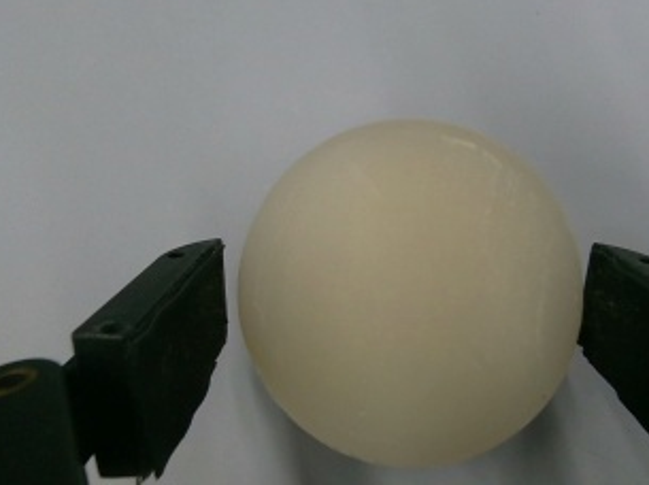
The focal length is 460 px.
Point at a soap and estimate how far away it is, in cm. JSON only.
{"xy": [409, 294], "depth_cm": 8.0}
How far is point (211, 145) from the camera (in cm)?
12.4
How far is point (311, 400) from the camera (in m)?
0.08
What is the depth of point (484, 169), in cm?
8.6
